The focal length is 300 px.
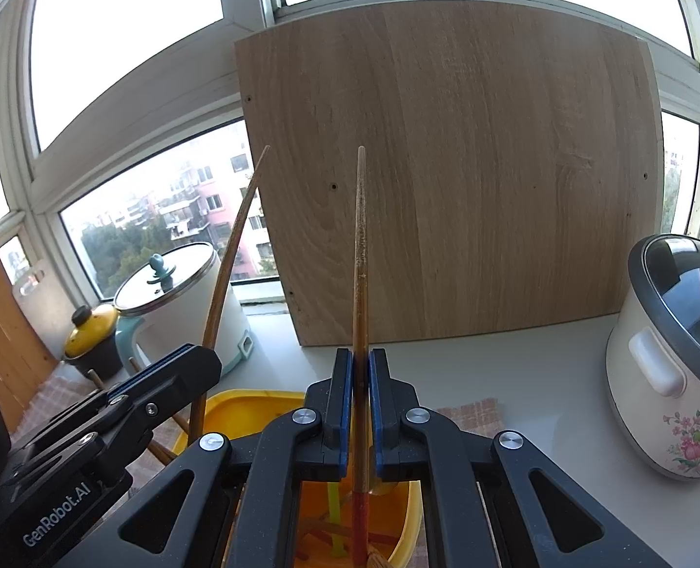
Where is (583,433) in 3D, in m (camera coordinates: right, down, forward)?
(0.233, 0.154, 0.206)

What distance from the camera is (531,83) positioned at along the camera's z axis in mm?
221

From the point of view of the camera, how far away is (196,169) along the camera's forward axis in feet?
1.41

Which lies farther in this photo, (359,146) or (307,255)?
(307,255)

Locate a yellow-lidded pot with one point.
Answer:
[90,336]

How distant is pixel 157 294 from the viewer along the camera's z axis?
0.988 ft

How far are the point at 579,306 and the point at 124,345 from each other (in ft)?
1.90

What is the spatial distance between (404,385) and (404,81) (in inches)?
11.20

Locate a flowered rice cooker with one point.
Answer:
(678, 355)

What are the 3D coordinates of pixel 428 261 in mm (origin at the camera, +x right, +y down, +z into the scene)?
(88, -26, 329)

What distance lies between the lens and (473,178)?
0.921 feet

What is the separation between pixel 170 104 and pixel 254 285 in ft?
1.14

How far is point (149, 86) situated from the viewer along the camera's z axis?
286 millimetres

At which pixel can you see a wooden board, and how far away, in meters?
(444, 170), 0.283 meters

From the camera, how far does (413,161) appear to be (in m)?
0.28

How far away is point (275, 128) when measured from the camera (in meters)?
0.29

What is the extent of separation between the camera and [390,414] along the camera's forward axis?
3.11 inches

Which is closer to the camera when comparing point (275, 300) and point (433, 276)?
point (433, 276)

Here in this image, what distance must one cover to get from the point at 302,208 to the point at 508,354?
30.0 centimetres

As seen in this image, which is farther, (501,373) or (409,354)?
(409,354)
